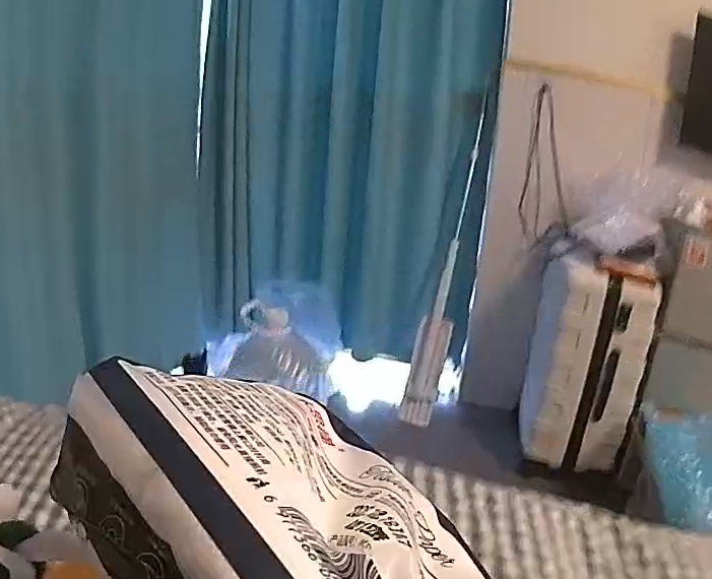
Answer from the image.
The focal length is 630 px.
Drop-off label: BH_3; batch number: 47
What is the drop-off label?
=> The drop-off label is BH_3.
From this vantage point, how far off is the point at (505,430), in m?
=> About 1.97 meters.
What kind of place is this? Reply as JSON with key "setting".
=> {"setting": "indoor room"}
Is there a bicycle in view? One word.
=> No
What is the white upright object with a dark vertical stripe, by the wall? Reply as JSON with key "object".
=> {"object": "suitcase"}
